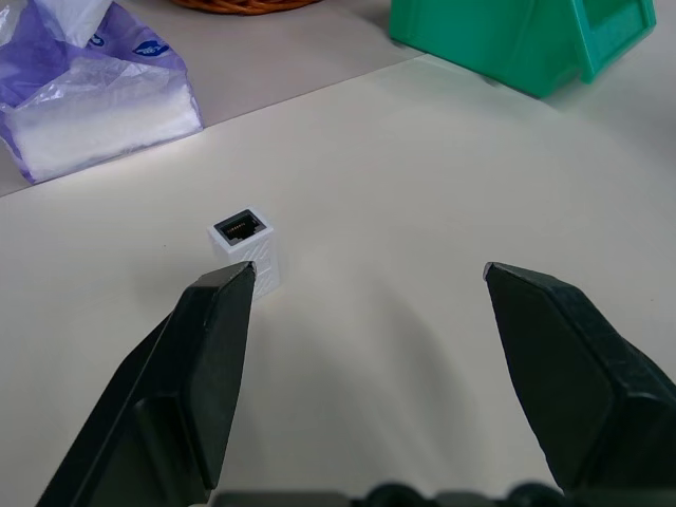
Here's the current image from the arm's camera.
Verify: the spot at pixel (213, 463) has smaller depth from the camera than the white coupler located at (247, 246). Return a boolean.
True
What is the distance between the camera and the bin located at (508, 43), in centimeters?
27.2 cm.
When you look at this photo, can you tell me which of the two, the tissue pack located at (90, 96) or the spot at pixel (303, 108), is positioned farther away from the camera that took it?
The spot at pixel (303, 108).
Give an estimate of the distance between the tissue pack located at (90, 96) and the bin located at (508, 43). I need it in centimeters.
25.1 cm.
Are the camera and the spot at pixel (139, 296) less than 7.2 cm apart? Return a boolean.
False
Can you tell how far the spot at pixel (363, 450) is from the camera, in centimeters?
12.5 cm.
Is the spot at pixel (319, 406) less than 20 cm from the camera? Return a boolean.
True
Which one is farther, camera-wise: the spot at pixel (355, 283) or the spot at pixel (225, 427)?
The spot at pixel (355, 283).
